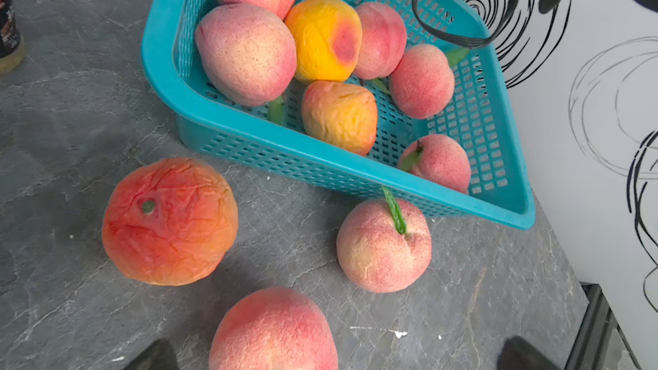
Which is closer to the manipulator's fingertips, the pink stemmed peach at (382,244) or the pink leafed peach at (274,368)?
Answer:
The pink leafed peach.
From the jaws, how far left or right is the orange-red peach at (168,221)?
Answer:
Left: 8.6 centimetres.
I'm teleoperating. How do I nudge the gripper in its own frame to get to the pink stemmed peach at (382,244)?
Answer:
Right: 3.5 centimetres; down: 8.2 centimetres; forward: 14.1 centimetres.
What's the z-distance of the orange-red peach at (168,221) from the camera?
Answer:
17.5 centimetres.
